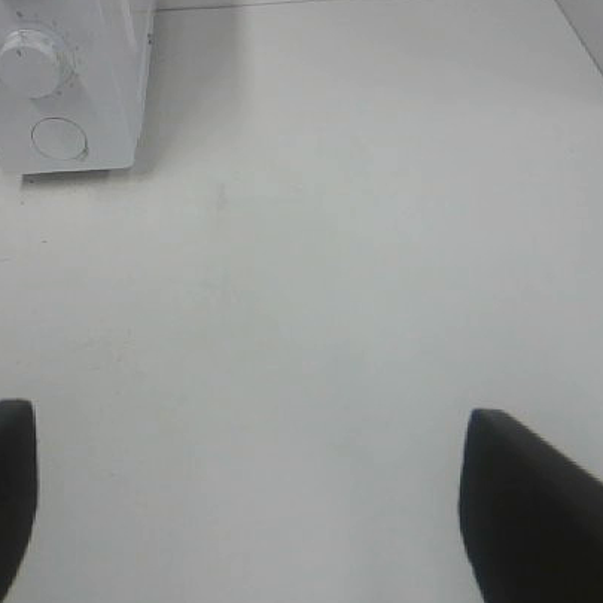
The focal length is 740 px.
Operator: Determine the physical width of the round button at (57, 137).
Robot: I'd say 0.035 m.
